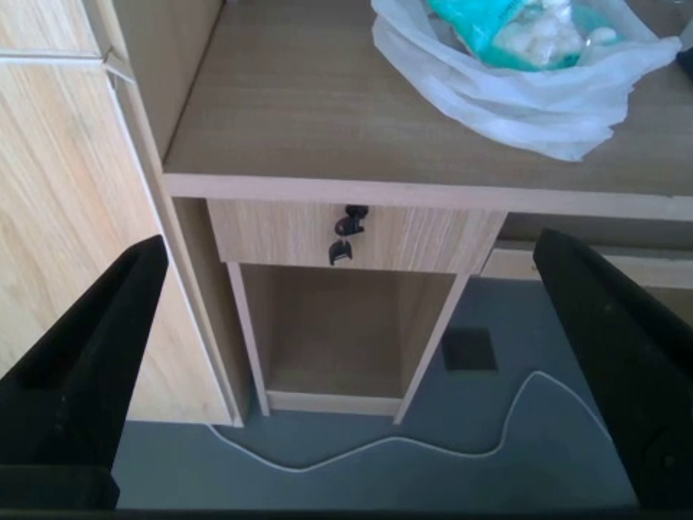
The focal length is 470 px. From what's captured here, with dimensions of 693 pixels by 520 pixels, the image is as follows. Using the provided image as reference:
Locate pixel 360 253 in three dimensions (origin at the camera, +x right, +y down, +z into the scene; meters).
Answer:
(0.013, -0.007, 0.515)

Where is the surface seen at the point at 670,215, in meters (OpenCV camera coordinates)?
(0.290, -0.039, 0.451)

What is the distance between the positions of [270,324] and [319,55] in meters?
0.525

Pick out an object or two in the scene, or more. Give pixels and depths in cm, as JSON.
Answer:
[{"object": "drawer", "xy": [345, 237], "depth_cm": 49.1}]

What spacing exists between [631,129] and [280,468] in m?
0.838

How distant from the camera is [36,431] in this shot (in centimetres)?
6.6

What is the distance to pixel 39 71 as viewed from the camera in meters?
0.323

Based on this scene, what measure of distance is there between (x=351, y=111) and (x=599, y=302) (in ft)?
1.345

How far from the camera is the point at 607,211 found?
0.447 m

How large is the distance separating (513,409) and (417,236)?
747 millimetres

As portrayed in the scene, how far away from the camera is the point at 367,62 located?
21.23 inches

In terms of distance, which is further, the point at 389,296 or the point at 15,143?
the point at 389,296

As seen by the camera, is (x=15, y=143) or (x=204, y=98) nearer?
(x=15, y=143)

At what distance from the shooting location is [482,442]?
1.033 m

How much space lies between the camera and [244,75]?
0.509 meters

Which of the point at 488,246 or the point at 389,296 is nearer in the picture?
the point at 488,246

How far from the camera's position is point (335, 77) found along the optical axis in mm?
518

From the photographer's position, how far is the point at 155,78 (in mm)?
386
